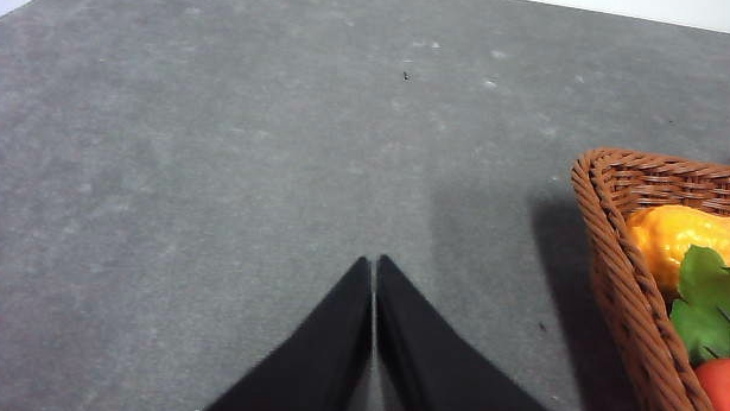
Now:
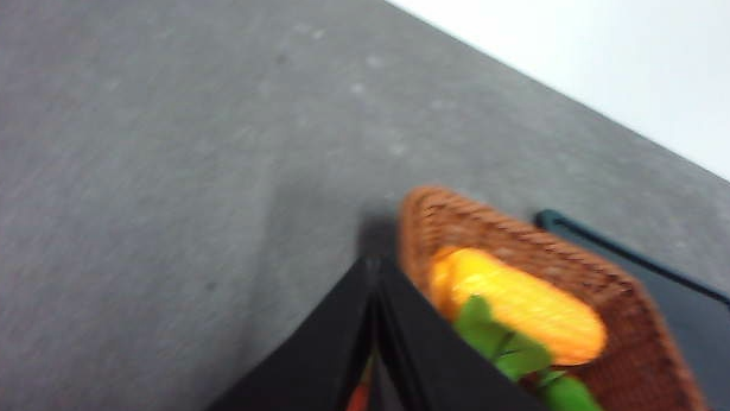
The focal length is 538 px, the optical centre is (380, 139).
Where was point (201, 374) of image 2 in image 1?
hidden
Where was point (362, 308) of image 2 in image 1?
on the gripper
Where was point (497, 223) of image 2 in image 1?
[693, 172]
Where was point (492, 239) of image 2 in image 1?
[691, 192]
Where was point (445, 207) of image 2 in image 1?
[624, 166]
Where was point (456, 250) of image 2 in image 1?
[651, 209]
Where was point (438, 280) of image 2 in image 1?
[642, 246]
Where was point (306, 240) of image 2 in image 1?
[478, 237]
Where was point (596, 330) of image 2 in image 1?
out of view
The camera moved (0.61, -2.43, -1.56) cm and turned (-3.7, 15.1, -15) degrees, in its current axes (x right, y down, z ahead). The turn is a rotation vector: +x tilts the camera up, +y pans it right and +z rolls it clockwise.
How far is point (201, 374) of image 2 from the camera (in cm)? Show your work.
Match in image 1: hidden, so can't triangulate
Depth ~ 24.5 cm
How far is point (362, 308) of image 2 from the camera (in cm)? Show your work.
Match in image 1: it moves with the camera, so can't triangulate
Depth ~ 10.1 cm
